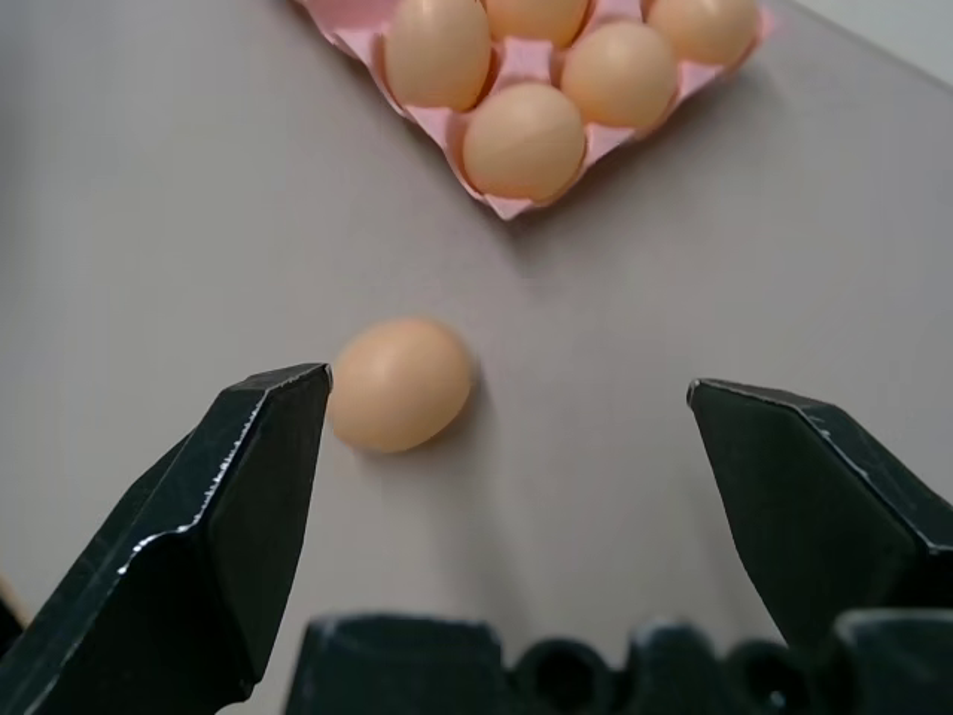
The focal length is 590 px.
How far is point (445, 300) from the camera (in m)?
0.21
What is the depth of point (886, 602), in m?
0.06
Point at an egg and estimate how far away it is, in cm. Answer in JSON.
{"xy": [438, 45], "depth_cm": 19.1}
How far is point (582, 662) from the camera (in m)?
0.06
